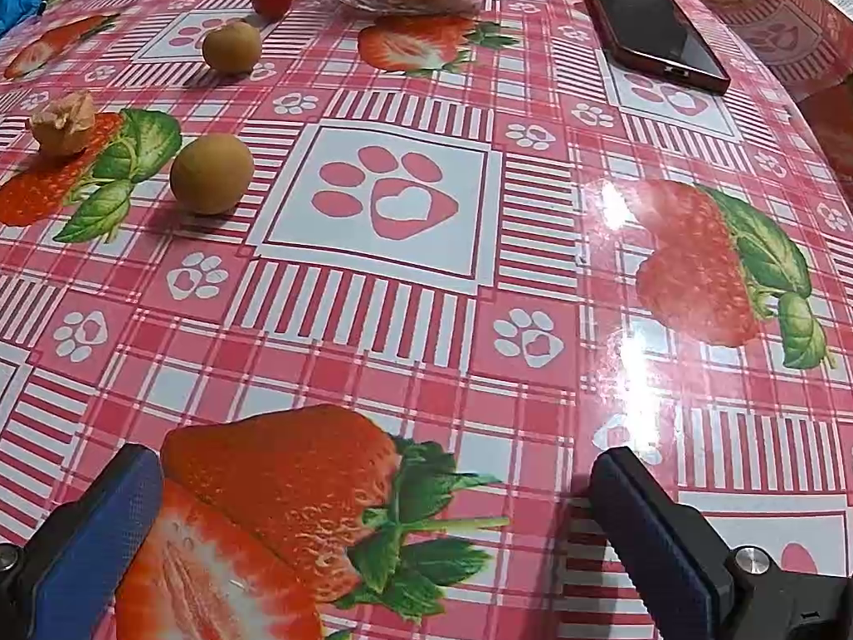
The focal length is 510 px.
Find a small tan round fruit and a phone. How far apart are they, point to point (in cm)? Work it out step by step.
Small tan round fruit: pixel (213, 171), depth: about 14.4 cm
Phone: pixel (642, 25), depth: about 24.7 cm
Gap across the image: about 24.7 cm
Depth gap = 24.7 - 14.4 = 10.3 cm
Distance = sqrt(gap across the image^2 + depth gap^2) = sqrt(24.7^2 + 10.3^2) = 26.8 cm
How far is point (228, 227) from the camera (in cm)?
15.5
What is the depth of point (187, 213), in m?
0.159
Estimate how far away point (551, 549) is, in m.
0.099
